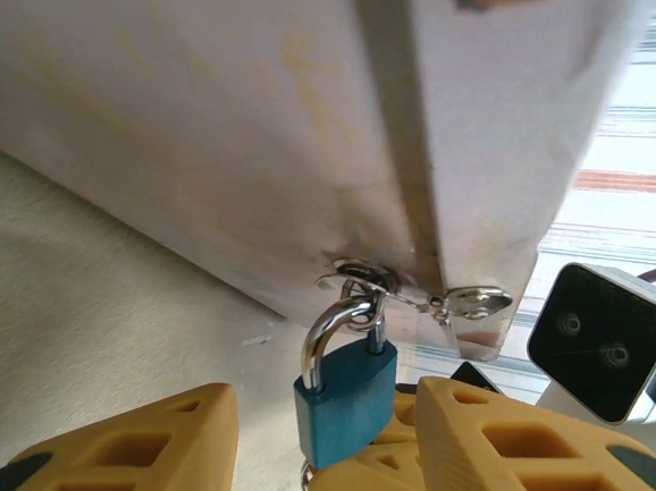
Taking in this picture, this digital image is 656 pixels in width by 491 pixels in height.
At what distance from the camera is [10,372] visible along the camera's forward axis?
0.274 ft

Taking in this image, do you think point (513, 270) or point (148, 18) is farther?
point (513, 270)

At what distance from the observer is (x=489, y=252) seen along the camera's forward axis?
7.4cm

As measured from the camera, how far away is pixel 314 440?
0.338 ft

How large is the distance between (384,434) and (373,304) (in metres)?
0.048

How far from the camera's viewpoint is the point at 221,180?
0.069 metres

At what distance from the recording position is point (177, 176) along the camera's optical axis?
0.070m

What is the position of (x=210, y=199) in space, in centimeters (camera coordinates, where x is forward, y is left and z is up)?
(7.6, 2.0, 0.8)

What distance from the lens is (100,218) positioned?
0.099 meters

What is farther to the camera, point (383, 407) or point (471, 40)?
point (383, 407)

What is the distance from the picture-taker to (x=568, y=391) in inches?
6.12

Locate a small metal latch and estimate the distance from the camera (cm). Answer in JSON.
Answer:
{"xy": [363, 277], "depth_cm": 9.5}

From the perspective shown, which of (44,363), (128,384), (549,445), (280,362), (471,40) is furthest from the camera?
(280,362)

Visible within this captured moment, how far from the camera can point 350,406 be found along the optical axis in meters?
0.105

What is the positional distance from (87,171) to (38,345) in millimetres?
39

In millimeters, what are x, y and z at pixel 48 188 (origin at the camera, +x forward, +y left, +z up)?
(86, 56, 11)

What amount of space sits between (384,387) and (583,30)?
0.096 metres

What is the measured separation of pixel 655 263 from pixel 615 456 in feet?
2.375
